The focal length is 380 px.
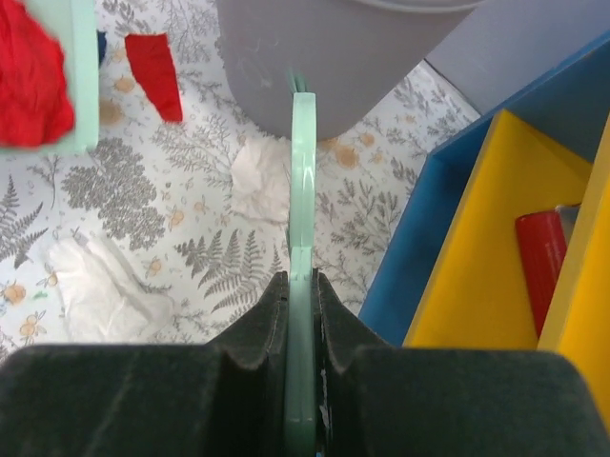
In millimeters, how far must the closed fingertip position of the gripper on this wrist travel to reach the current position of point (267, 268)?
284

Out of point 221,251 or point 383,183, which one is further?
point 383,183

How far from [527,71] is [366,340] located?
1.619 ft

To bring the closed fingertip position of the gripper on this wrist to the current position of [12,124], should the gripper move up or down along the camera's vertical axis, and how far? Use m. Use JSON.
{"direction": "up", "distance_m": 0.083}

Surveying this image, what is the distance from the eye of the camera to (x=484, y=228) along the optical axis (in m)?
0.331

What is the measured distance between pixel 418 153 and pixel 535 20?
0.184 meters

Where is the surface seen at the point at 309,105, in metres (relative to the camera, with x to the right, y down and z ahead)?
(0.002, -0.052, 0.153)

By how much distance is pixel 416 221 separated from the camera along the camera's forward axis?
0.469 meters

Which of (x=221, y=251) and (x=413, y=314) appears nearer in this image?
(x=221, y=251)

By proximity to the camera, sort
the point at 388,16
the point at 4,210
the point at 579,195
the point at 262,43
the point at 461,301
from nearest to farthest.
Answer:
the point at 388,16
the point at 262,43
the point at 461,301
the point at 579,195
the point at 4,210

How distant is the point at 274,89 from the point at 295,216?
0.245 m

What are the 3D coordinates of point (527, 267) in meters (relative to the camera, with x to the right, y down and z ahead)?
(0.194, 0.030, 0.325)

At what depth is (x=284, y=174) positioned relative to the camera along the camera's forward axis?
0.445 meters

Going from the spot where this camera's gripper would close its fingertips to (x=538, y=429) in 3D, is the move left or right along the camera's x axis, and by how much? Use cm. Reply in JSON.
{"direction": "right", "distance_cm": 2.0}

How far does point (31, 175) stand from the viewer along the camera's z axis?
392 mm

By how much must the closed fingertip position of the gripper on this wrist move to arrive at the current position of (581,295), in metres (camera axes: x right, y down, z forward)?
(0.143, 0.013, 0.040)

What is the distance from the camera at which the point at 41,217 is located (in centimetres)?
38.7

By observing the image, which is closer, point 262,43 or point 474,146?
point 262,43

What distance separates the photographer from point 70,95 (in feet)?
0.800

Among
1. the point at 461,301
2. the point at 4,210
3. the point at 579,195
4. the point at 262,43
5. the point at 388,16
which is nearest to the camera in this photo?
the point at 388,16

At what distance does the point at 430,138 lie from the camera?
0.501 meters

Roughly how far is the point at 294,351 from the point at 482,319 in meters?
0.272

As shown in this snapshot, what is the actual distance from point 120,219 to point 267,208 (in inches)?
6.28

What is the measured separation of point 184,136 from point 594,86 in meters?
0.394

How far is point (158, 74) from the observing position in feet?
1.427

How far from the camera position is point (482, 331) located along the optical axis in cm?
31.6

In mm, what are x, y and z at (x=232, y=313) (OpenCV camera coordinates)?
(-81, 90, 414)
